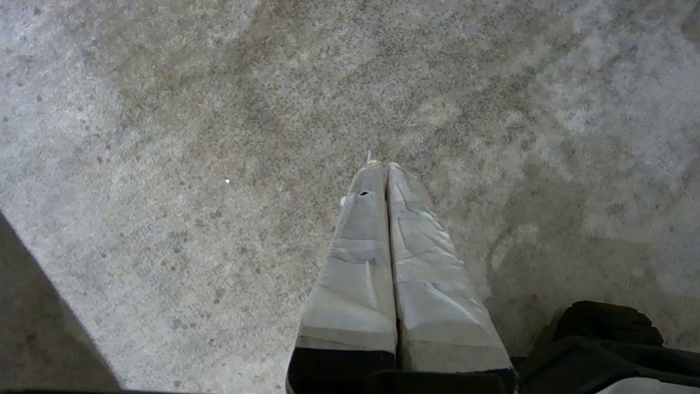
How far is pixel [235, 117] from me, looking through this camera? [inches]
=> 20.7 in
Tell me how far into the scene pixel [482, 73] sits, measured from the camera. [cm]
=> 53.1 cm
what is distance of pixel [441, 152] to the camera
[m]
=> 0.537 m
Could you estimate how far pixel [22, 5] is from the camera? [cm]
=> 50.9 cm
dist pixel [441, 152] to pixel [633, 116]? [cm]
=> 25.9 cm
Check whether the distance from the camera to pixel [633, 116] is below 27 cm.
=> no
